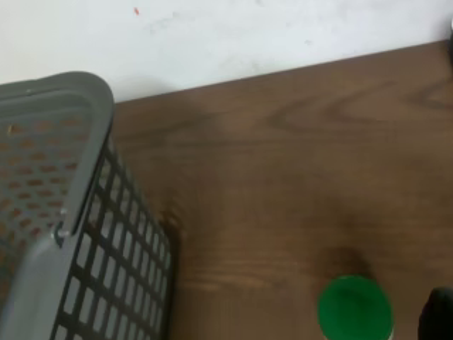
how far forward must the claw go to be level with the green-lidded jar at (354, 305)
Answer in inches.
Roughly 9.5 in.
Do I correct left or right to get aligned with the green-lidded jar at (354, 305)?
Right.
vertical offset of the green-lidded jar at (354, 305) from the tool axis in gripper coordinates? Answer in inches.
Down: 9.4 in.
